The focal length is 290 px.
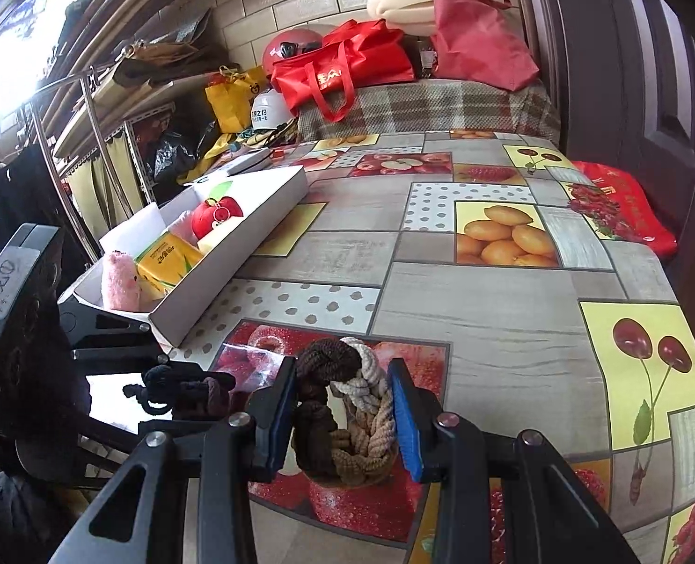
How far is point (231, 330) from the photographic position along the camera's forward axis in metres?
0.22

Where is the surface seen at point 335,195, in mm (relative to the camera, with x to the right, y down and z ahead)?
(-16, -118, 382)

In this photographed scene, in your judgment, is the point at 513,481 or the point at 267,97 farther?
the point at 267,97

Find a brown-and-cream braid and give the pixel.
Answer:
(347, 413)

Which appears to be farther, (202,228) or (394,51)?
(394,51)

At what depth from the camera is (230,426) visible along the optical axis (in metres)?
0.07

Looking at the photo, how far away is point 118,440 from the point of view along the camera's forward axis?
9.7 cm

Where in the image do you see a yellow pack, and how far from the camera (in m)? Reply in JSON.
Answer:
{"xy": [166, 262], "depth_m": 0.232}

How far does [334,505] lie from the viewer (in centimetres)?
10.9

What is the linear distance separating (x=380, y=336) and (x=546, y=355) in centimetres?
11.2

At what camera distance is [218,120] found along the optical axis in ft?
3.04

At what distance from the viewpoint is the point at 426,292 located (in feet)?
0.69

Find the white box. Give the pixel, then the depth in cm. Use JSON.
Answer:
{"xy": [234, 249], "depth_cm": 27.0}

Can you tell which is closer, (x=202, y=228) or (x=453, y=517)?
(x=453, y=517)

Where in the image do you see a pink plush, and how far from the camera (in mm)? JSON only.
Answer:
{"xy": [121, 280], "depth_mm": 221}

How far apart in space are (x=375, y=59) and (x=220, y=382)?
791mm

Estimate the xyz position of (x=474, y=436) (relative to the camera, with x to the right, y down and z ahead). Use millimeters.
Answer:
(36, 43, 67)

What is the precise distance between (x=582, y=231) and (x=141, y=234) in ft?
1.67

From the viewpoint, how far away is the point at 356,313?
0.689 feet

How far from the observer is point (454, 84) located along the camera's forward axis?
0.56 m

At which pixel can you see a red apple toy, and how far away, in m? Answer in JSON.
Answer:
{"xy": [215, 215], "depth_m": 0.309}

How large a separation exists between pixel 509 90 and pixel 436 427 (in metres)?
0.74
